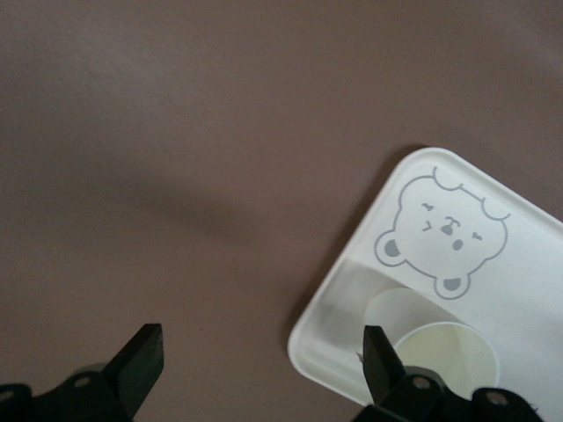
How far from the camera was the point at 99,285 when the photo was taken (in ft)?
0.94

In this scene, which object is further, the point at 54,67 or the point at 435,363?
the point at 435,363

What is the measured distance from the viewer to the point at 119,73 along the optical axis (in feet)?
0.85

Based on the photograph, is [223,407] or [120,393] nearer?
[120,393]

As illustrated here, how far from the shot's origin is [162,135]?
267 mm

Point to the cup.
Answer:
[444,352]

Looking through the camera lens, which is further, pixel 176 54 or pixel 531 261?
pixel 531 261

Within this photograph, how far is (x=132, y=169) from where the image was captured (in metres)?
0.27

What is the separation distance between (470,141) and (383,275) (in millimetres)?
130

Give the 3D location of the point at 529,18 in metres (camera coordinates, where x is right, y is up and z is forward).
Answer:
(0.188, 0.151, 0.260)

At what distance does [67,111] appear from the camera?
26.2 cm

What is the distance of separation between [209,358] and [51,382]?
142mm

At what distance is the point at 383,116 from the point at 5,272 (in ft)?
1.10

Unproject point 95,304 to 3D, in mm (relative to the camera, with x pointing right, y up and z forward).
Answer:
(-161, -77, 289)

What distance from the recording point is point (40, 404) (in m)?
0.10

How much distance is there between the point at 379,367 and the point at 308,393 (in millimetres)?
216

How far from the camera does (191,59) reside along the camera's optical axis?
0.845ft

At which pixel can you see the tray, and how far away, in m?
[518,264], 0.292 m

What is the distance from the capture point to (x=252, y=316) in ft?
0.97
